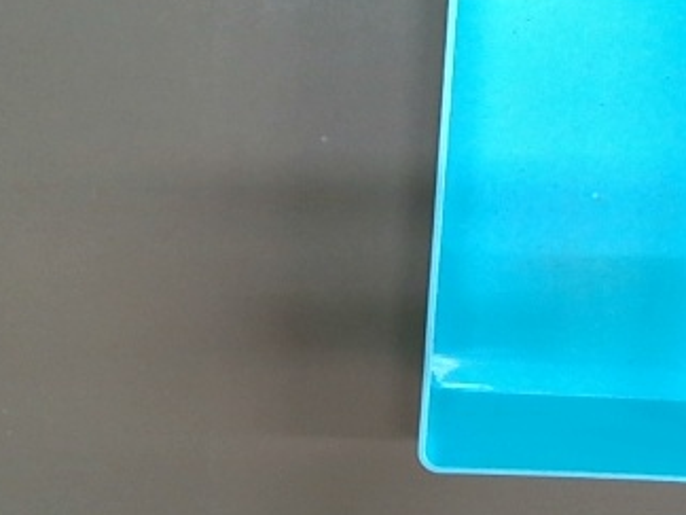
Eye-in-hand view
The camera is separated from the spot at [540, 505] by 630mm.
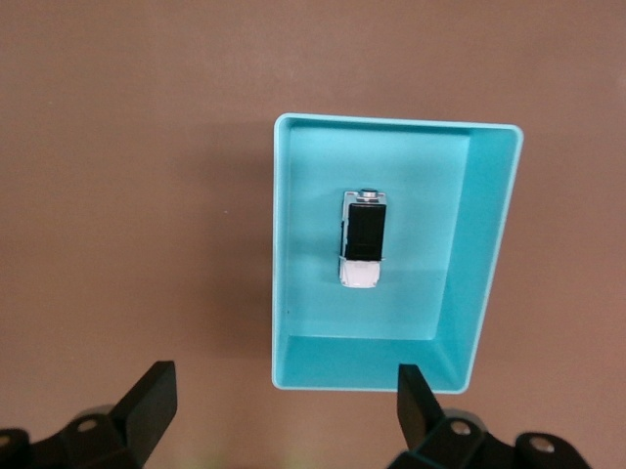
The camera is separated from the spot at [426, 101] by 447mm.
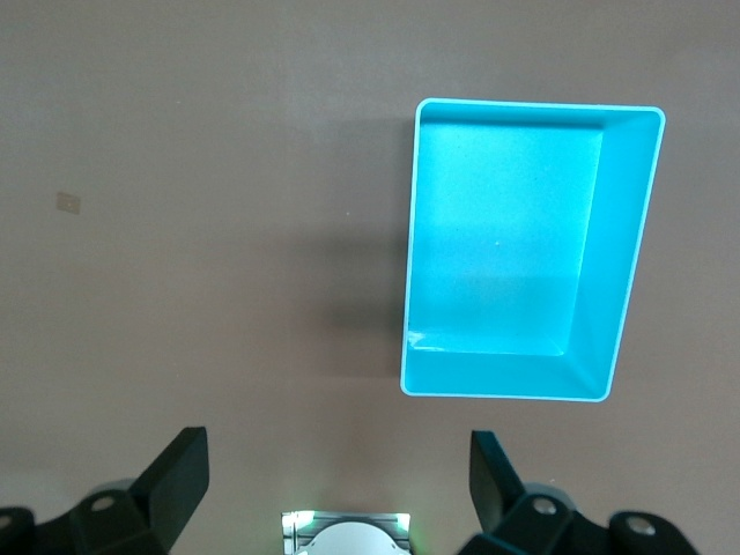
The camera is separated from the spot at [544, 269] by 573mm.
